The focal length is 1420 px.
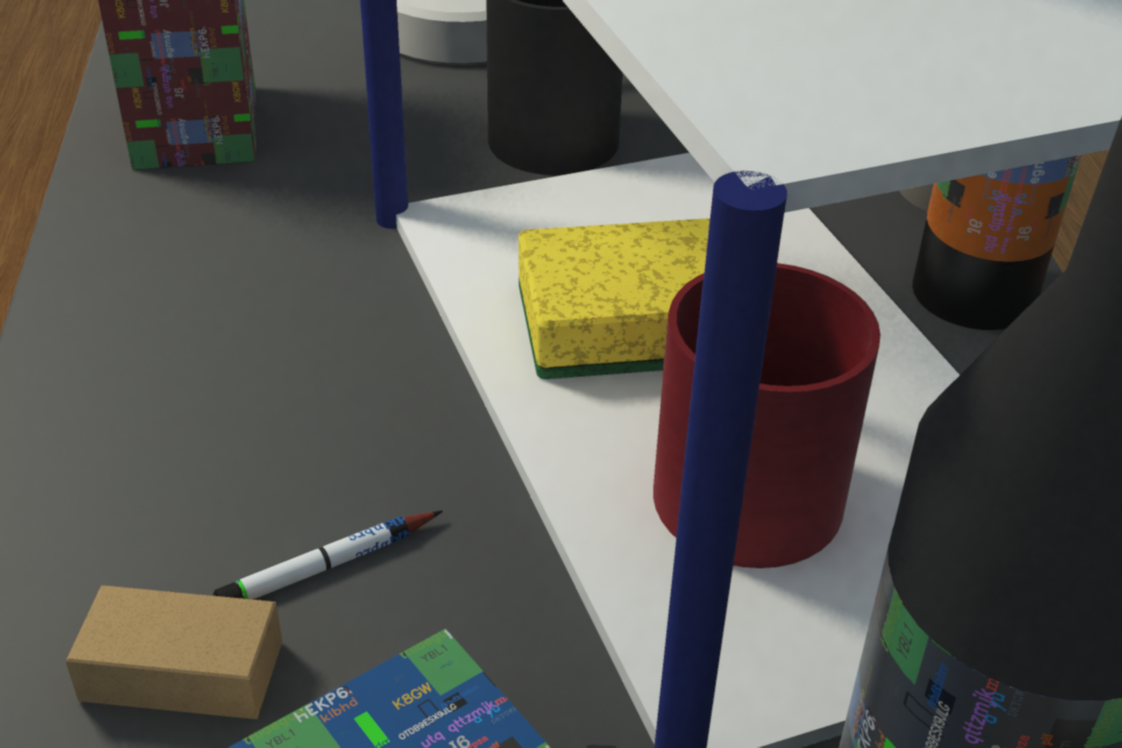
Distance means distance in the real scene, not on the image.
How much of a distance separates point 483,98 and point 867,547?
1.312 feet

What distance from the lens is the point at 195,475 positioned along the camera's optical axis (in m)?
0.59

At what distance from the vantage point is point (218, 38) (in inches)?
28.64

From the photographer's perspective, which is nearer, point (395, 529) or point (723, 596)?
point (723, 596)

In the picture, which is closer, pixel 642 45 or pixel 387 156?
pixel 642 45

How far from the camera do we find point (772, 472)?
1.677 ft

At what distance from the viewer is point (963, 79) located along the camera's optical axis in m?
0.37

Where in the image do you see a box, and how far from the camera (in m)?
[176, 652], 0.488 m

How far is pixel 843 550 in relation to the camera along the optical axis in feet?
1.81

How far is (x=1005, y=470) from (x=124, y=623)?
0.32m

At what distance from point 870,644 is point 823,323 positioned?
0.20 metres

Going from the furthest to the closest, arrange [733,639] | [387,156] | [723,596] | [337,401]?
1. [387,156]
2. [337,401]
3. [733,639]
4. [723,596]

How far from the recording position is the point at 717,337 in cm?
34.5

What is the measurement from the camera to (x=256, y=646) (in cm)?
49.0

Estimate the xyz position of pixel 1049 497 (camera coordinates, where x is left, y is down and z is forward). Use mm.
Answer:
(-103, 26, 300)

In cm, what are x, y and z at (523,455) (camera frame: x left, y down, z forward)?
(1.5, 3.4, 58.9)

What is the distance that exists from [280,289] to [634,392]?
0.19m

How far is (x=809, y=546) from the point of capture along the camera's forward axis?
21.40 inches
